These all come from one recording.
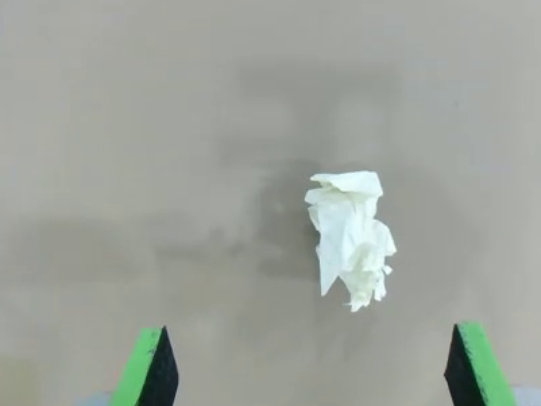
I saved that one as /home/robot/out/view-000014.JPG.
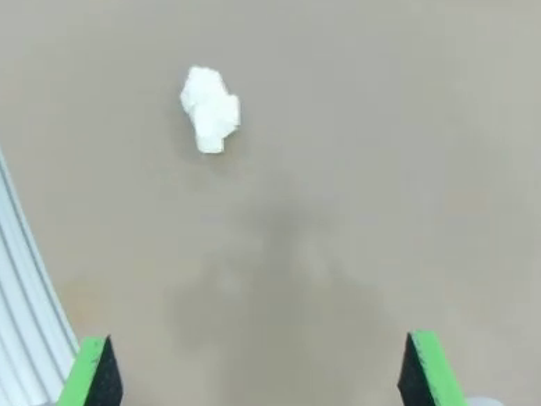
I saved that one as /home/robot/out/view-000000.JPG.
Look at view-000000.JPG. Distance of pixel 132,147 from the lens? Looks like 421 mm.
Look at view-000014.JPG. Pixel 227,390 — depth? 254 mm or so.
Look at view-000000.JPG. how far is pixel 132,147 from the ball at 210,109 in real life 76 mm or so.
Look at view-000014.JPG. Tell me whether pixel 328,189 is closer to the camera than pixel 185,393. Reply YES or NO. YES
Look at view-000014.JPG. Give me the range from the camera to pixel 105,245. Its depth is about 250 mm.
